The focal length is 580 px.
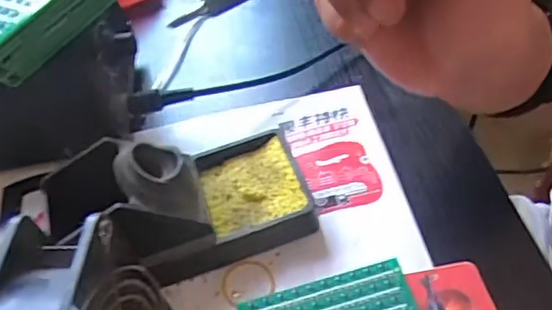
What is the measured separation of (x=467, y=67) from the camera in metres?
0.28

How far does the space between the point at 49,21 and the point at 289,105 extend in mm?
179

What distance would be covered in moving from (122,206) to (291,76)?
0.18 meters

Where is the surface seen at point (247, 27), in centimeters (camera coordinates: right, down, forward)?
(-2.7, -12.1, 54.8)

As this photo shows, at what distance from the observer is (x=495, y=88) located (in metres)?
0.30

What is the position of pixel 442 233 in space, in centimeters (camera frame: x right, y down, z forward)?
(13.4, 6.3, 46.6)

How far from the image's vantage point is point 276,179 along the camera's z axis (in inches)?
14.31

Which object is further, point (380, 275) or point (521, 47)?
point (380, 275)

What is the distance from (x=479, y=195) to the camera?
1.503 ft

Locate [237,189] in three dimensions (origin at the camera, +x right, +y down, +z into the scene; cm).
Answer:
(-2.4, 2.2, 36.2)

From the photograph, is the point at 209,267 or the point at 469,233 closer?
the point at 209,267

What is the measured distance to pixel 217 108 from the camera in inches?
16.77

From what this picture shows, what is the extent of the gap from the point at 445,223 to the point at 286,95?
16.5 centimetres

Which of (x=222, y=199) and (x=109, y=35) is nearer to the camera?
(x=222, y=199)

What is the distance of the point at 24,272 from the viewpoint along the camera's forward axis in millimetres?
234

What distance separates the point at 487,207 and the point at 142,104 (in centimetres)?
27.8

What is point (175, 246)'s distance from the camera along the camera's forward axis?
1.081ft

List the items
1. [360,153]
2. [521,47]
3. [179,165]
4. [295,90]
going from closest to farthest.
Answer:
[521,47]
[179,165]
[360,153]
[295,90]

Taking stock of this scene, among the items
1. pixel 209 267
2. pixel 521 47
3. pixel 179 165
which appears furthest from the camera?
pixel 209 267

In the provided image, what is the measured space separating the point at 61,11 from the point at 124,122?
9.6 cm

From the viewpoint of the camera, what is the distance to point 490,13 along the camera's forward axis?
250 millimetres

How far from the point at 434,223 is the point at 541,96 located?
164mm

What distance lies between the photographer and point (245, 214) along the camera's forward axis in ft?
1.16
